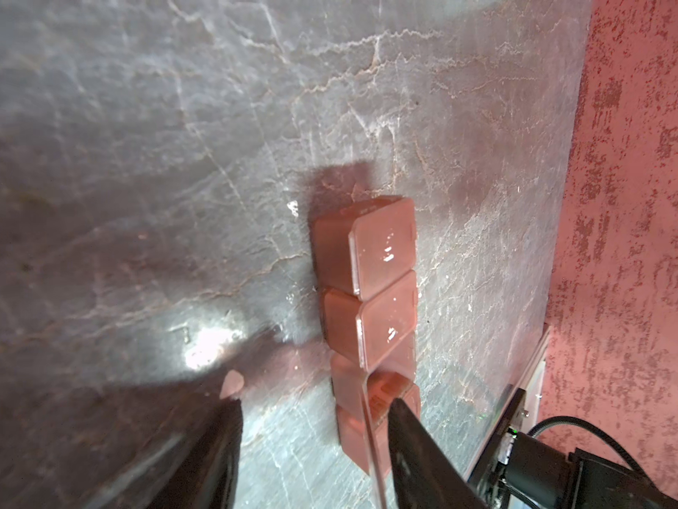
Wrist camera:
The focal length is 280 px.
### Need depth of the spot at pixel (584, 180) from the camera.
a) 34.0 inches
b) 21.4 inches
b)

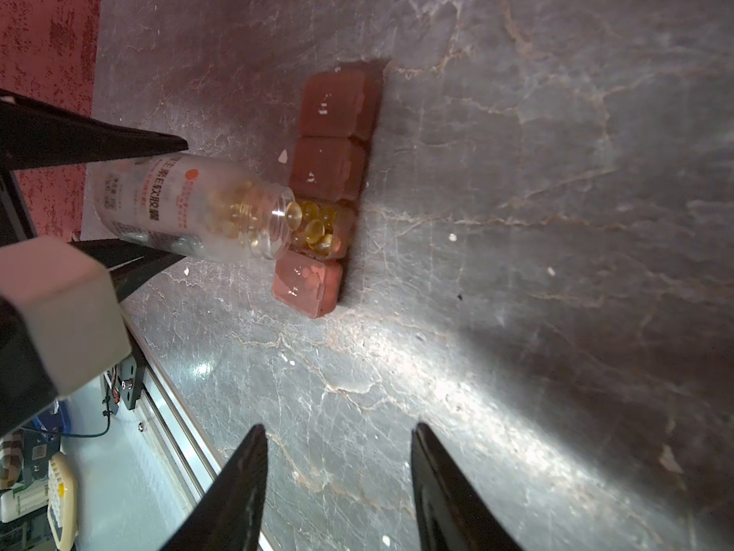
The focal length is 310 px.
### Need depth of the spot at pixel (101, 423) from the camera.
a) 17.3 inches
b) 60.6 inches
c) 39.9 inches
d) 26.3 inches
a)

